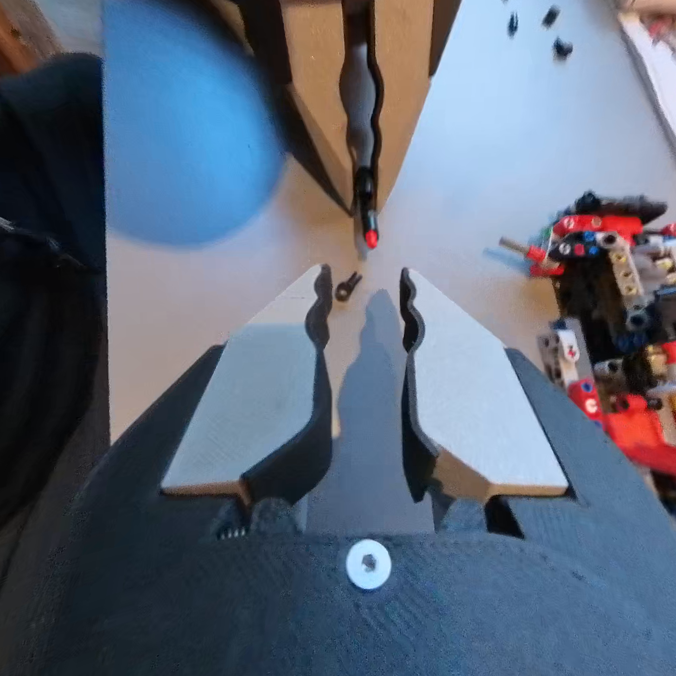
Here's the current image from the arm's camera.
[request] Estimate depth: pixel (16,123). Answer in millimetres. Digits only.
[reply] 304
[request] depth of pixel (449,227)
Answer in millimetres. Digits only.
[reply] 198
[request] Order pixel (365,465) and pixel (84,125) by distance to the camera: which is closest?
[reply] pixel (365,465)
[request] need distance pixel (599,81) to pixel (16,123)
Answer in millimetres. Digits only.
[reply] 450
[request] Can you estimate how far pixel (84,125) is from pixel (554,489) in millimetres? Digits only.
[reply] 404
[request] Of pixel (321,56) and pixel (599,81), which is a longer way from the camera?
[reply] pixel (599,81)
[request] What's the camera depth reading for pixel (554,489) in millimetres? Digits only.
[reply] 63
